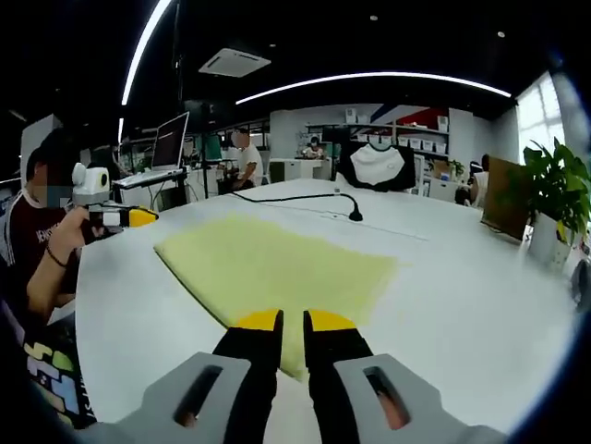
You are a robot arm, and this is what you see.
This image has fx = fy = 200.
Which of these two is further from the camera: the point at 426,194, the black-and-white garment seen at 374,166? Answer in a sentence. The point at 426,194 is the more distant one.
What's the range from the camera to the point at 243,72? [cm] Tell me briefly. Close to 272 cm.
What is the distance between the camera and the point at 253,298? [cm] Tell me briefly. Roughly 22 cm.
What's the distance from my viewpoint to the point at 154,310? [cm] Answer in a sentence. I'd say 17 cm.
In this photo, does the point at 421,326 lie less than 9.4 cm from the point the shot was taken from? no
Distance from camera to the point at 277,127 minus distance to the point at 456,164: what is it? [cm] Tell me briefly. Roughly 428 cm.
How far is the black-and-white garment seen at 374,166 located from the point at 426,194? [cm] Answer in a sentence. That's roughly 171 cm.
